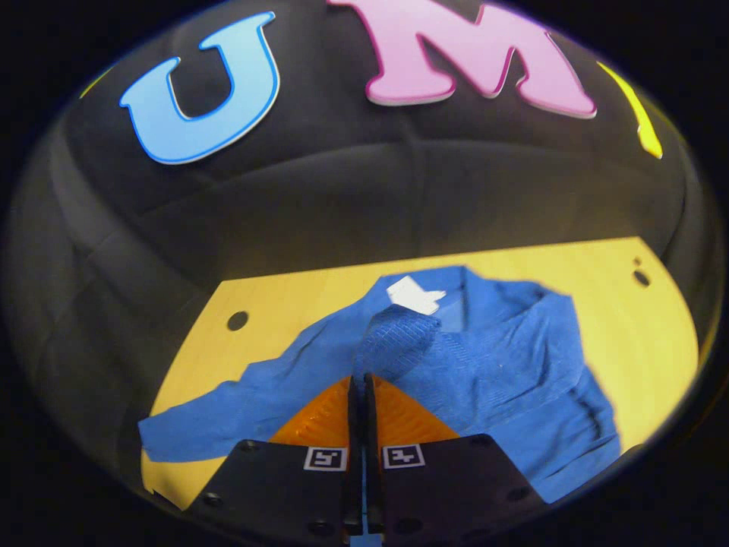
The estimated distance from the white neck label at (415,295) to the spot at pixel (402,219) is 14.8 cm.
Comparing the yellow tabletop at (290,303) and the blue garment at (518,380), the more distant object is the yellow tabletop.
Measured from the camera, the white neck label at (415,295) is 40.0 cm away.
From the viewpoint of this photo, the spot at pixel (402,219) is 40.6 cm away.
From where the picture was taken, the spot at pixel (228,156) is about 30.0 cm away.
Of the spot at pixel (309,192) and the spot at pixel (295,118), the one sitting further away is the spot at pixel (309,192).
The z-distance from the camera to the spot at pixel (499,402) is 20.9 cm.
